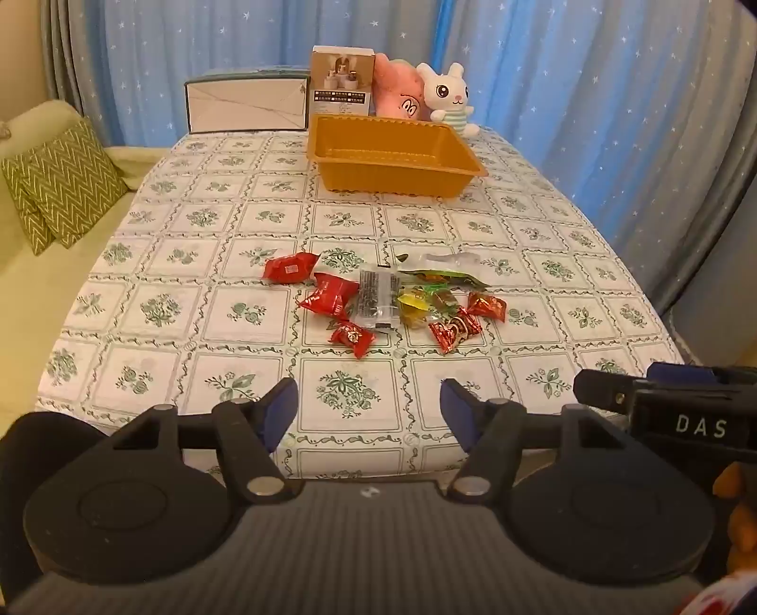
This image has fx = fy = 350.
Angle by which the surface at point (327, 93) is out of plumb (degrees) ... 1
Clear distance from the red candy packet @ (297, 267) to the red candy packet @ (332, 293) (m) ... 0.009
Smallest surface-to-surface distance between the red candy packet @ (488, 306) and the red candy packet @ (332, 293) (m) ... 0.122
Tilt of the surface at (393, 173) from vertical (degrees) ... 21
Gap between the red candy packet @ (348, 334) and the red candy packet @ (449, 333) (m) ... 0.056
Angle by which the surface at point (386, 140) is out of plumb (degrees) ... 8
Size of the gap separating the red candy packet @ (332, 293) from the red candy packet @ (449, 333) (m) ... 0.080
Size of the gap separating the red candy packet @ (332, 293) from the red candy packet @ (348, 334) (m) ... 0.012
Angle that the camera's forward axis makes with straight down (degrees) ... 43
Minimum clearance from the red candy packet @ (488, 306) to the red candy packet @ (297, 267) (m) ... 0.173
